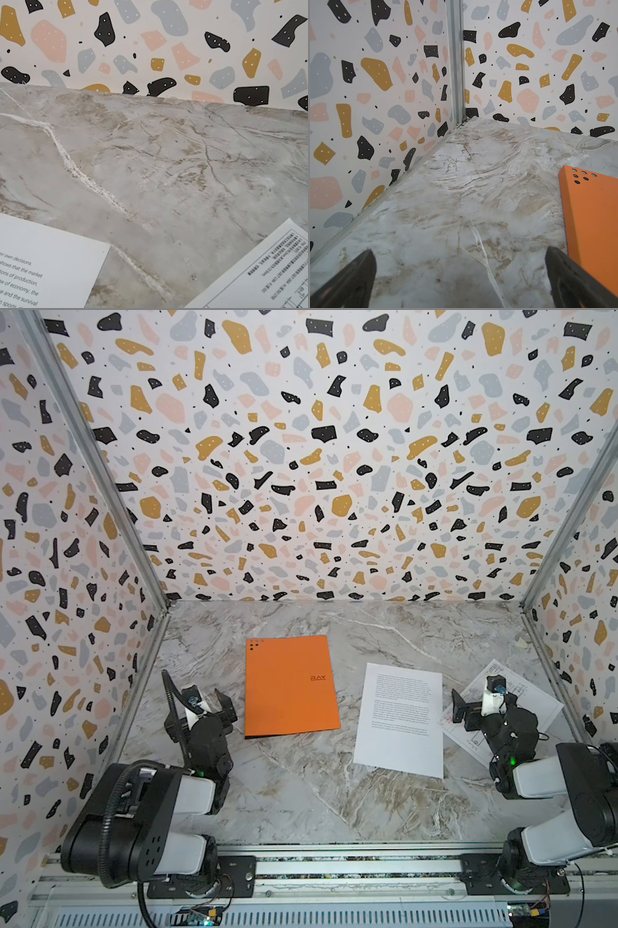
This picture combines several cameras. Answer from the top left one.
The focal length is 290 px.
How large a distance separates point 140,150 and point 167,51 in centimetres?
18.9

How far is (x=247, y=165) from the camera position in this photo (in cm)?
33.9

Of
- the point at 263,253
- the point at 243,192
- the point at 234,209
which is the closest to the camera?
the point at 263,253

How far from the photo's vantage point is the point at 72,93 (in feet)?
1.494

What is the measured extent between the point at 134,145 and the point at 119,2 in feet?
0.695

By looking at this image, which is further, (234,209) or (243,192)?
(243,192)

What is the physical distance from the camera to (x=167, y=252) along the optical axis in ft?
0.765

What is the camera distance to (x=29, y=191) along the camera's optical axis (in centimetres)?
27.5

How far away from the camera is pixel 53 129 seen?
14.46 inches

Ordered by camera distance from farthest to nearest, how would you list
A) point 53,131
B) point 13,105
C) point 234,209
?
1. point 13,105
2. point 53,131
3. point 234,209

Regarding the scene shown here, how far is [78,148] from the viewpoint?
0.338 metres

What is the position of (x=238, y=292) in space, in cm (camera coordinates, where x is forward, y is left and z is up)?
(21.1, -6.3, -9.7)

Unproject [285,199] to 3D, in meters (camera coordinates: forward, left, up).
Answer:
(0.297, -0.133, -0.045)

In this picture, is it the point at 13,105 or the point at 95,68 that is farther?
the point at 95,68

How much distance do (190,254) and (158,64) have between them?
0.317 m

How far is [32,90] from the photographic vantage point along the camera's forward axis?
44.9 cm

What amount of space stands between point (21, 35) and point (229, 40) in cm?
32.5

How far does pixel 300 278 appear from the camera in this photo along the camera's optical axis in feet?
0.741

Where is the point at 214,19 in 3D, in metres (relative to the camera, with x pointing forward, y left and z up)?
(0.435, -0.086, 0.180)

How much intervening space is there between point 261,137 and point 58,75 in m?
0.337

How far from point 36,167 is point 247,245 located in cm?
22.2

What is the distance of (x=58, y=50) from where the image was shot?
18.54 inches

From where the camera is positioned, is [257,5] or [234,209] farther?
[257,5]
